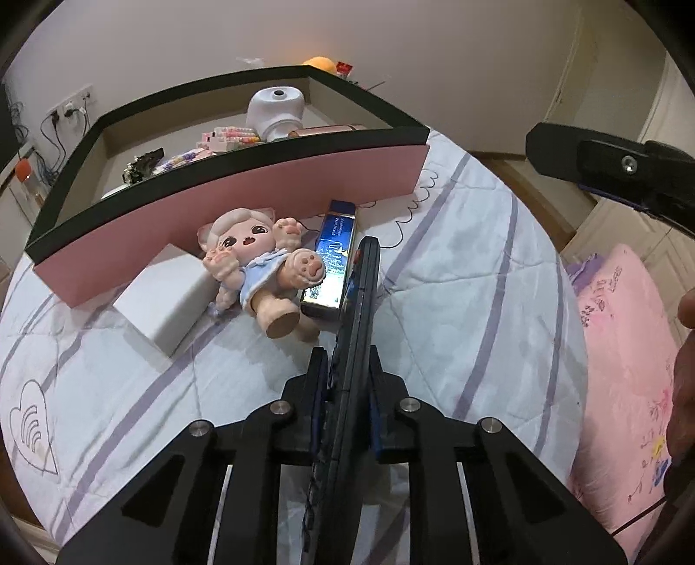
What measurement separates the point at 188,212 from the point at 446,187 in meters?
0.20

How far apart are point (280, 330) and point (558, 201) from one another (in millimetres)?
2805

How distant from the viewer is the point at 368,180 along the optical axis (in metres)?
0.17

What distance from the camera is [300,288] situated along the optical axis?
10.4 cm

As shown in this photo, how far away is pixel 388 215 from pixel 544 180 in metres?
2.94

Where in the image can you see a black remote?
(362, 296)

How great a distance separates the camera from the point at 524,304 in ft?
0.50

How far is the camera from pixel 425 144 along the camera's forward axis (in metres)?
0.17

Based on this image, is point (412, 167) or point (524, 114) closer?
point (412, 167)

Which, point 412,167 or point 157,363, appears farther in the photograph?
point 412,167

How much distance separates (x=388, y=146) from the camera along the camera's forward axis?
15.7 cm

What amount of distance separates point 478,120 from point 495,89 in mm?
313

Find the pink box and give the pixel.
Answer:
(243, 191)

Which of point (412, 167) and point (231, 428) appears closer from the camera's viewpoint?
point (231, 428)

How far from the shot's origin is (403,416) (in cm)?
7.1

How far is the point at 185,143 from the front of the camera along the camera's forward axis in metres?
0.22

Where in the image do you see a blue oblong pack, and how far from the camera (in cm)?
(333, 257), 14.2 cm

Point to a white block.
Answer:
[170,296]

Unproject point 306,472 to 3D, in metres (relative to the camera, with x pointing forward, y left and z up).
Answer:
(0.091, 0.015, -0.077)

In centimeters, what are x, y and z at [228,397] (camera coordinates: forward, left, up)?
(10.5, 5.1, -5.0)

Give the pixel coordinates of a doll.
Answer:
(261, 261)

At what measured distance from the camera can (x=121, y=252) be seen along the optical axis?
0.11m
